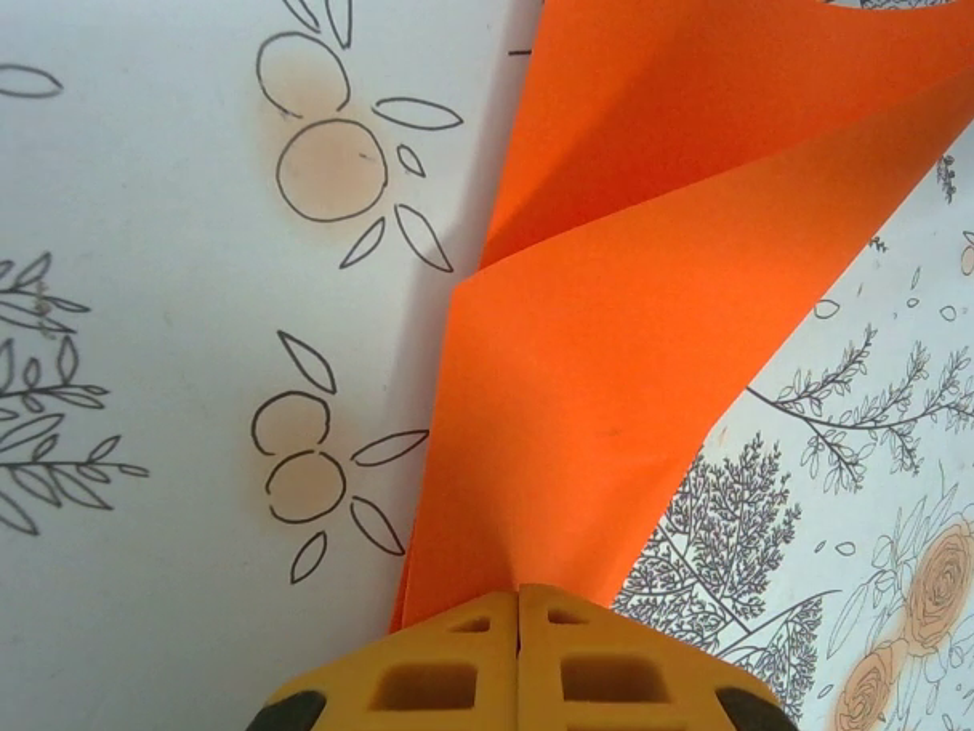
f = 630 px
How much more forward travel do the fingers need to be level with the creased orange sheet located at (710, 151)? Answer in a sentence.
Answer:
The approach depth from the fingertips to the creased orange sheet located at (710, 151) is about 27 mm.
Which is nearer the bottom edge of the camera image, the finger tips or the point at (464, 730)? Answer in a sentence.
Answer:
The point at (464, 730) is nearer the bottom of the camera image than the finger tips.
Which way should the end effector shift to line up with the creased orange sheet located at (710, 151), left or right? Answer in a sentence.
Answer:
To center on the creased orange sheet located at (710, 151), the arm must translate right.
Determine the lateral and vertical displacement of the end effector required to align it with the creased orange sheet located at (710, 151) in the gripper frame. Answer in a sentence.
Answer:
The in-plane displacement from the gripper axis to the creased orange sheet located at (710, 151) amounts to 27 mm right and 63 mm up.
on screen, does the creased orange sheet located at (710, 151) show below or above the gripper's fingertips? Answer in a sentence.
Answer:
The creased orange sheet located at (710, 151) appears above the gripper's fingertips in the picture.
